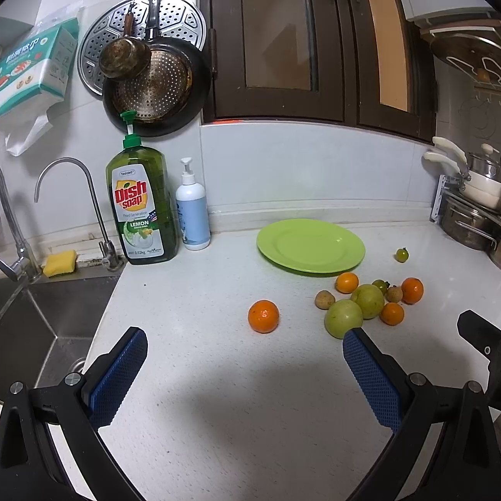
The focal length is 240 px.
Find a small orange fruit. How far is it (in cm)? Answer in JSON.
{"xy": [411, 288], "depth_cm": 29.9}
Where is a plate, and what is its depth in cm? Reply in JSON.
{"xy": [310, 246], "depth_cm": 47.1}
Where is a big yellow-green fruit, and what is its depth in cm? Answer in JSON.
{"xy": [368, 296], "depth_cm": 27.8}
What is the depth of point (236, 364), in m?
0.253
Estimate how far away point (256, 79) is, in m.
0.448
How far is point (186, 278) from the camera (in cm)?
40.0
